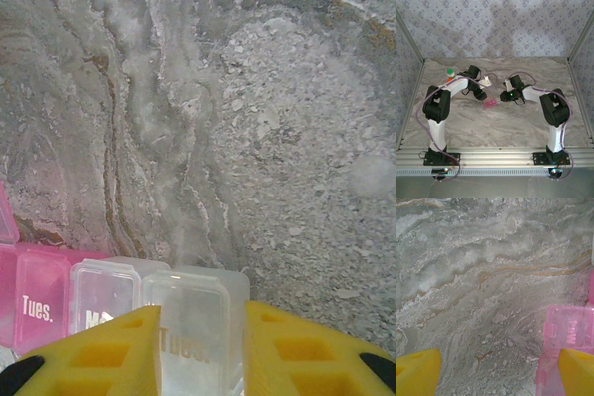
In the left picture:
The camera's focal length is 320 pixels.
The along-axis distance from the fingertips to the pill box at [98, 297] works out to 1.1 cm.
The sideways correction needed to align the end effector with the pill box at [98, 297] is 3.3 cm to the left.
